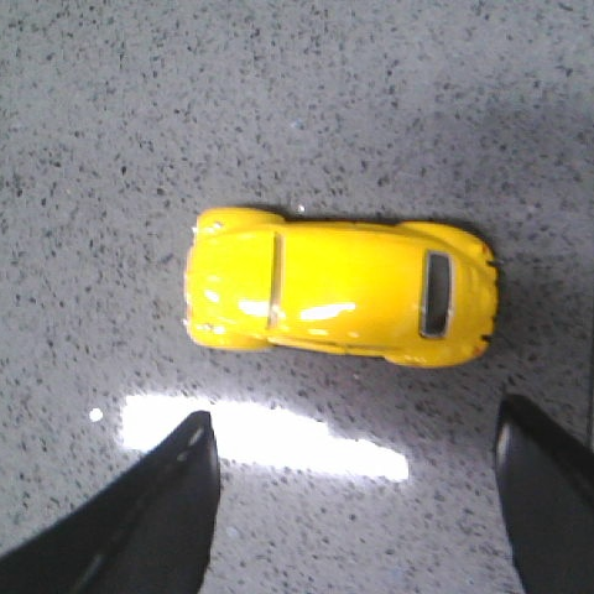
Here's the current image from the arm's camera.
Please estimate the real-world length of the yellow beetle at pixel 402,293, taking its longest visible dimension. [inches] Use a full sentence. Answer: The real-world length of the yellow beetle at pixel 402,293 comes to approximately 4.0 in.
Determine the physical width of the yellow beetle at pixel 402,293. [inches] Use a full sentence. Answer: Side to side, the width of the yellow beetle at pixel 402,293 is about 1.6 in.
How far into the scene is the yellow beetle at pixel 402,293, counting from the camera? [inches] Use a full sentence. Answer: From the viewpoint of this photo, the yellow beetle at pixel 402,293 is 7.2 in away.
